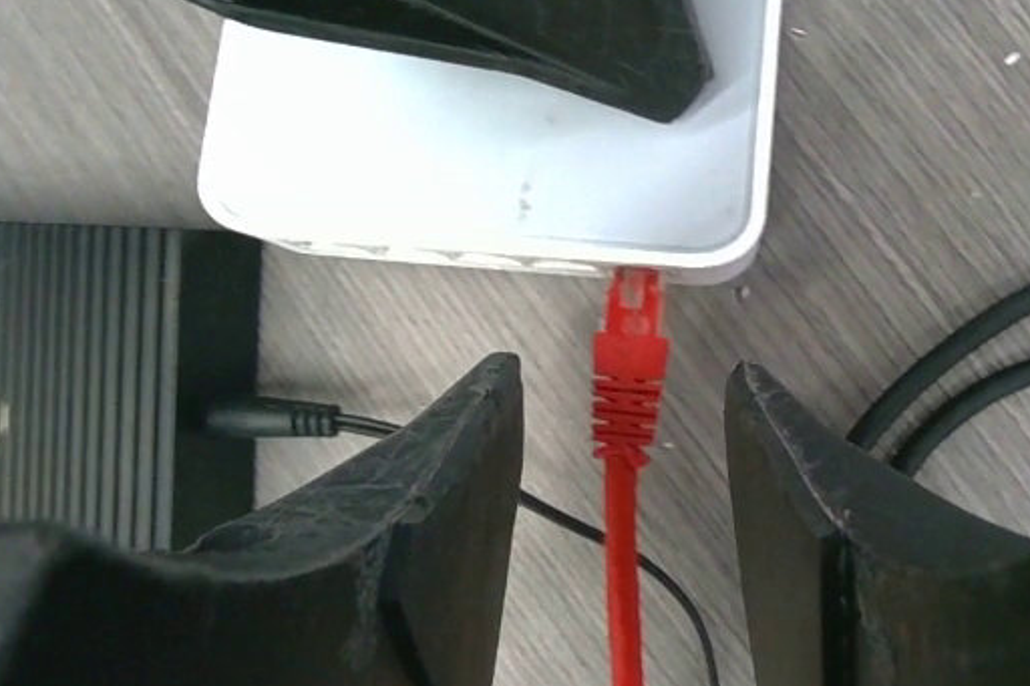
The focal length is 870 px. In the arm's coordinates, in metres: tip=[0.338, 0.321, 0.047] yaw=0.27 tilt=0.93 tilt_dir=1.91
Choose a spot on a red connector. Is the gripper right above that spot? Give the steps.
Red connector: pixel (628, 347)
Going straight down, the gripper lands at: (622, 381)
Gap right in the picture ≈ 0.002 m
Gap up in the picture ≈ 0.006 m
Picture right, in the arm's axes = (cos(yaw), sin(yaw)) = (cos(0.27), sin(0.27)) = (0.964, 0.267)
Picture up, in the arm's axes = (-sin(yaw), cos(yaw)) = (-0.267, 0.964)
Move = gap right * picture right + gap up * picture up = 0.002 * (0.964, 0.267) + 0.006 * (-0.267, 0.964) = (0.000, 0.006) m
Target = tip + move = (0.338, 0.321) + (0.000, 0.006) = (0.338, 0.327) m
Length of the move = sqrt(0.000^2 + 0.006^2) = 0.006 m
Lined up (within 0.02 m)? 0.006 < 0.02, so yes
